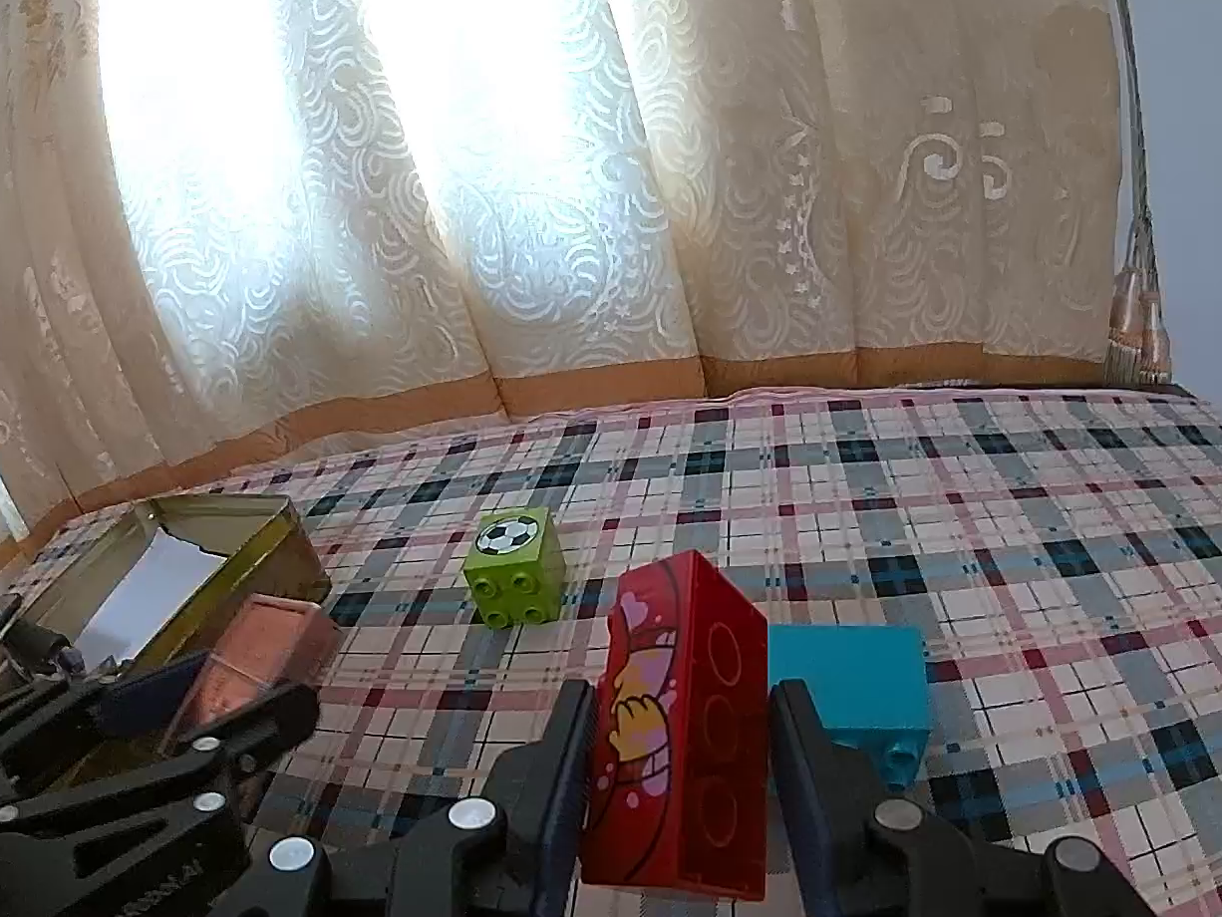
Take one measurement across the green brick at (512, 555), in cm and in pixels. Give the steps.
Physical size ≈ 4.9 cm
Edges: (507, 510), (520, 625)
Size in pixels = √((520 − 507)² + (625 − 510)²) = 116 px
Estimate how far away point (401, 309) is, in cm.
36.6
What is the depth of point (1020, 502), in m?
0.266
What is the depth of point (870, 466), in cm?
30.8
